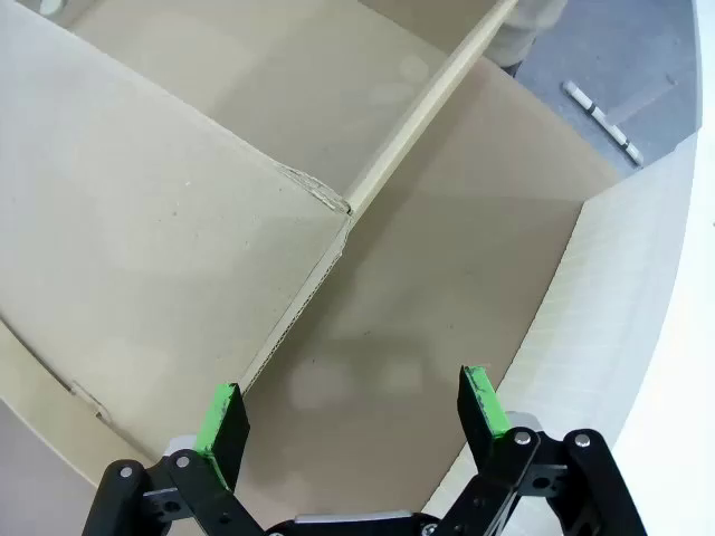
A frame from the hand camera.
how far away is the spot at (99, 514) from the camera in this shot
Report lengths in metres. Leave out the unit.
0.070
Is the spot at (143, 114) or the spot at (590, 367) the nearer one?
spot at (143, 114)
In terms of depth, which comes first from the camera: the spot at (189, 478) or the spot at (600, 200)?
spot at (189, 478)
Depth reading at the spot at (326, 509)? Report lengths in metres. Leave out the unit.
0.241
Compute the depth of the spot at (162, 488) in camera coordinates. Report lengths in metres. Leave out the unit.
0.086
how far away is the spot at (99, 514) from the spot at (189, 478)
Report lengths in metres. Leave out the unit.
0.026
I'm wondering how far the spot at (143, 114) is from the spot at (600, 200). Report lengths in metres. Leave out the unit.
0.310
